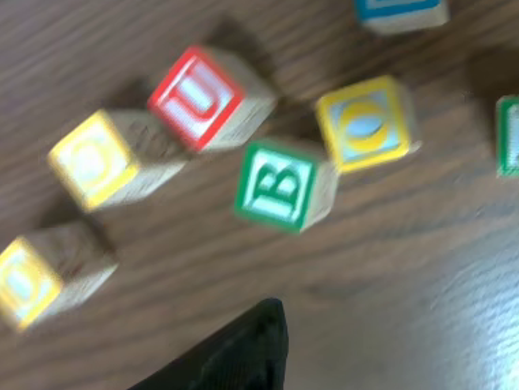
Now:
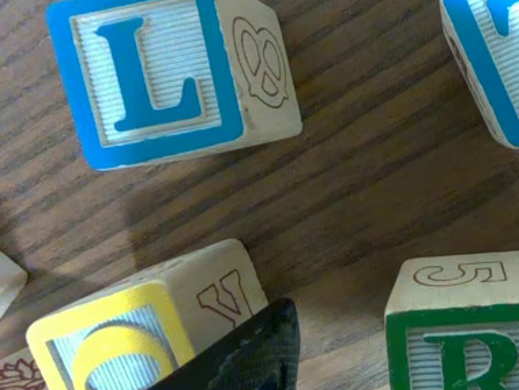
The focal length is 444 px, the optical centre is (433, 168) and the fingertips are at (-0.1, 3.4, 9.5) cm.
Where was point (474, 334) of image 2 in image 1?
out of view
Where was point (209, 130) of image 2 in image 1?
[421, 2]
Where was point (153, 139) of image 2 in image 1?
[393, 5]
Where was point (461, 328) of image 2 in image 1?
out of view
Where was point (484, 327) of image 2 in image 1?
out of view
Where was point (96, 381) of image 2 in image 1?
[350, 128]
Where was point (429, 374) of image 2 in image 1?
[518, 132]
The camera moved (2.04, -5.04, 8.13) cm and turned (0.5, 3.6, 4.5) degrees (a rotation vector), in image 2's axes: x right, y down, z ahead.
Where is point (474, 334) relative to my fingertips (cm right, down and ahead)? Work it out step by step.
Match in image 1: out of view, so can't triangulate
Estimated depth ≈ 7.7 cm
Right of the camera = (x - centre x) × depth / focal length = (474 - 433) × 7.7 / 444 = 0.7 cm
Down from the camera = (y - centre y) × depth / focal length = (334 - 168) × 7.7 / 444 = 2.9 cm
Offset = (right, down, depth) - fingertips = (0.7, 2.9, 7.7) - (-0.1, 3.4, 9.5) = (0.8, -0.5, -1.8) cm
Would closing now pinch that exact spot? maybe
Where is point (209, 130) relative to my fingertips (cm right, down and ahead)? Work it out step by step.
Match in image 1: (421, 2)
Lens distortion: small
Without the rotation = (421, 2) rotated by (-0.5, -3.6, -4.5) degrees = (380, 8)
Parallax in x = 380 - 209 = 171 px
Pixels from centre = 380 - 433 = -53 px
Depth = (focal length × move right - pixels from centre × move ahead) / parallax = (444 × 2.04 - (-53) × 8.13) / 171 = (905.76 - (-430.89)) / 171 = 1336.65 / 171 = 7.8 cm
Right of the camera = (x - centre x) × depth / focal length = (209 - 433) × 7.8 / 444 = -3.9 cm
Down from the camera = (y - centre y) × depth / focal length = (130 - 168) × 7.8 / 444 = -0.7 cm
Offset = (right, down, depth) - fingertips = (-3.9, -0.7, 7.8) - (-0.1, 3.4, 9.5) = (-3.8, -4.1, -1.7) cm
Would closing now pinch that exact spot? no
